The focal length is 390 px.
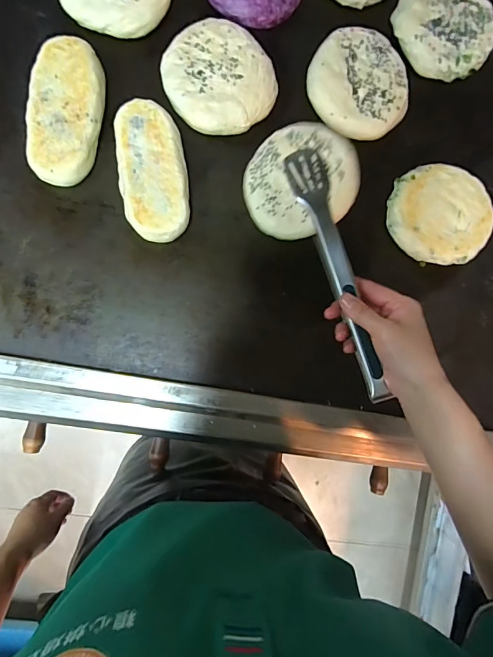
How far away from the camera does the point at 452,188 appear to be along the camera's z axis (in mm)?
457

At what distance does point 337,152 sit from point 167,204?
19.0 centimetres

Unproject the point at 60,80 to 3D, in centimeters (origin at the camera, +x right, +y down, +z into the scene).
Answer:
(-19.1, -25.4, 39.7)

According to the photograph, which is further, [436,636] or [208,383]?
[208,383]

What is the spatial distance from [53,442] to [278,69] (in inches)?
51.62

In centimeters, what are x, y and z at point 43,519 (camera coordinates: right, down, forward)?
(-28.1, 26.4, 53.6)

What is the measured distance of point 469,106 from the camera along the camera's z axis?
493 mm

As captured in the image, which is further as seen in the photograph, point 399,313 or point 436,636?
point 399,313

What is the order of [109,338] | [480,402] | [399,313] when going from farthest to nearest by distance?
[480,402]
[109,338]
[399,313]

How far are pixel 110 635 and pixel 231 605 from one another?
0.065 m

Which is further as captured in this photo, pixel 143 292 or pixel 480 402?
pixel 480 402

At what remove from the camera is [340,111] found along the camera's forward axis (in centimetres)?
44.3

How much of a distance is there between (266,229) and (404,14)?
12.61 inches

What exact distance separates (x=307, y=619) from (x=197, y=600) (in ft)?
0.207

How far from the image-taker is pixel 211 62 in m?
0.422

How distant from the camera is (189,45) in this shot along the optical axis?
42.1 cm

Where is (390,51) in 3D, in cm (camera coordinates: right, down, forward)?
(16.8, -32.3, 45.1)

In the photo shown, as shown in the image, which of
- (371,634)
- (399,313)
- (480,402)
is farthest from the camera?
(480,402)

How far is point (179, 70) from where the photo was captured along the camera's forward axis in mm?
420

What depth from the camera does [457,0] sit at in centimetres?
46.8

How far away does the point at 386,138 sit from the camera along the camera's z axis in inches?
18.40

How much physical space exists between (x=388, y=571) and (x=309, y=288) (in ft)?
4.914

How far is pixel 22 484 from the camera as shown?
1293 mm
